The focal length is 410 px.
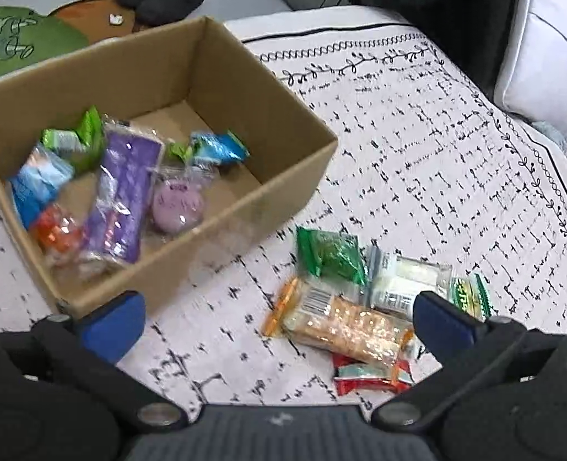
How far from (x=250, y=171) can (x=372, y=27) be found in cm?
34.5

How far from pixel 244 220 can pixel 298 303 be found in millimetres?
85

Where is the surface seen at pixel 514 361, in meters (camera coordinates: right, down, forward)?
(0.055, 0.032, 0.084)

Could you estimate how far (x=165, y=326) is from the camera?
26.7cm

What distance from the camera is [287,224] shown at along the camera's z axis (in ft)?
1.114

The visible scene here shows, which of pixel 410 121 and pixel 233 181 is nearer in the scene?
pixel 233 181

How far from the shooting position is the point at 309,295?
0.962 ft

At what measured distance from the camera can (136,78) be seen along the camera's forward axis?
0.951ft

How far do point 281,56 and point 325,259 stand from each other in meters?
0.246

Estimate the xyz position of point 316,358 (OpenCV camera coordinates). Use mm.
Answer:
(24, 95, 294)

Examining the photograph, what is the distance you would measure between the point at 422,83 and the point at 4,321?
554 mm

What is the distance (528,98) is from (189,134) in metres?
0.523

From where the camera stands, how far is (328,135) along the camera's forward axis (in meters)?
0.270

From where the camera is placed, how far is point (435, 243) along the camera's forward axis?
0.391 m

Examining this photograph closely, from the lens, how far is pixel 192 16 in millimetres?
1134

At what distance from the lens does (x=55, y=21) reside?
2.945 ft

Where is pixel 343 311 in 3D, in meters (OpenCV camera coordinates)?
(0.042, 0.057, 0.285)

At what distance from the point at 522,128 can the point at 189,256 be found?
1.871 ft

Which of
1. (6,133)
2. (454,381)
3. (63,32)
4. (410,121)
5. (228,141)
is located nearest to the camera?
(454,381)

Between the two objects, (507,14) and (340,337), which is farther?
(507,14)

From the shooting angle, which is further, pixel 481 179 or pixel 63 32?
pixel 63 32

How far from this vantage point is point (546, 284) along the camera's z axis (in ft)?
1.403

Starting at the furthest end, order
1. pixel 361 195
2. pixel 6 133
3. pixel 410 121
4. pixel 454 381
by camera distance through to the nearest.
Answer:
pixel 410 121 → pixel 361 195 → pixel 6 133 → pixel 454 381
